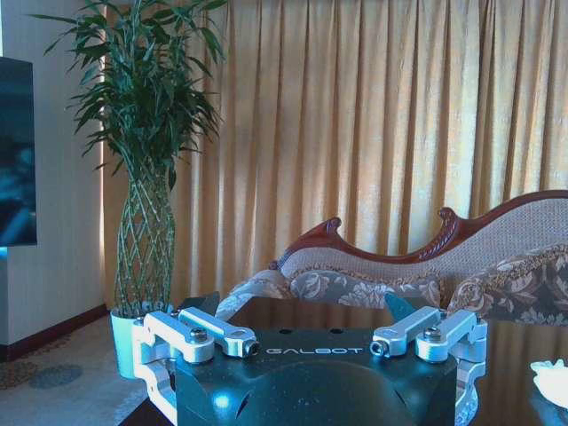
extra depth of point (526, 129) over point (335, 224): 0.3m
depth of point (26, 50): 2.0m
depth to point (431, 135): 2.2m
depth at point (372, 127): 2.3m
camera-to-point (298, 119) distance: 2.4m
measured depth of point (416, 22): 2.2m
